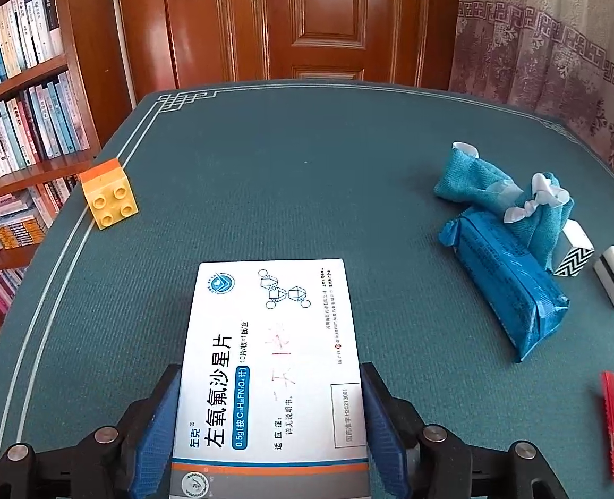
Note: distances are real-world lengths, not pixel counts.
the spot at (341,336) to the spot at (395,298) dist ... 0.064m
range to the spot at (213,60) ... 0.685m
the spot at (395,298) z distance from camera ... 0.168m
the spot at (142,54) camera range ... 0.640m
the spot at (527,163) range from camera ... 0.311m
sensor-to-spot at (315,419) distance ... 0.093m
the spot at (341,336) range from camera ... 0.115m
